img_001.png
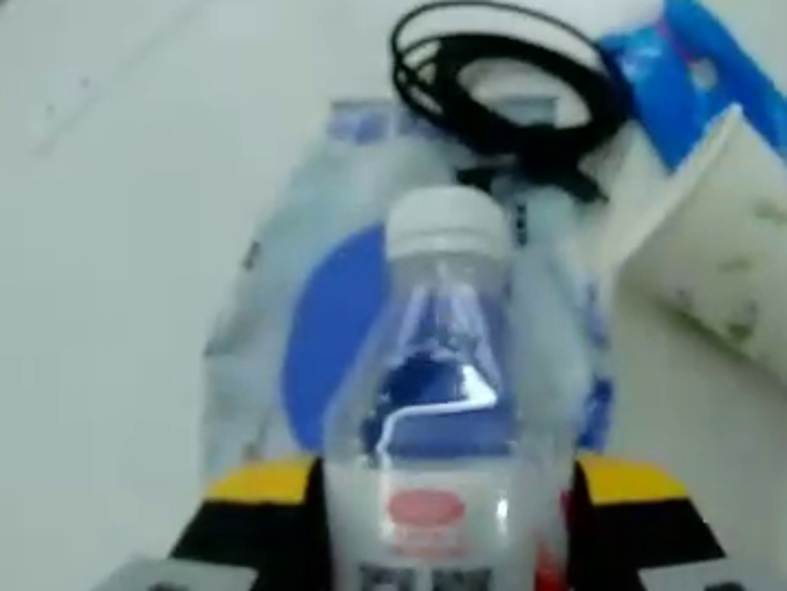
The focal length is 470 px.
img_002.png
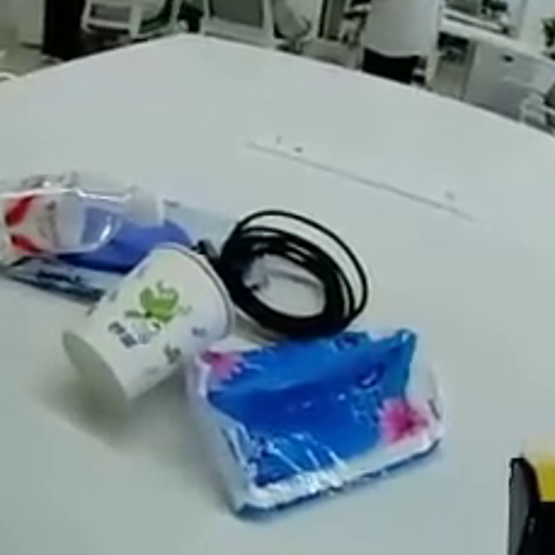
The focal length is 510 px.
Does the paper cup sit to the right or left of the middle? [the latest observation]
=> left
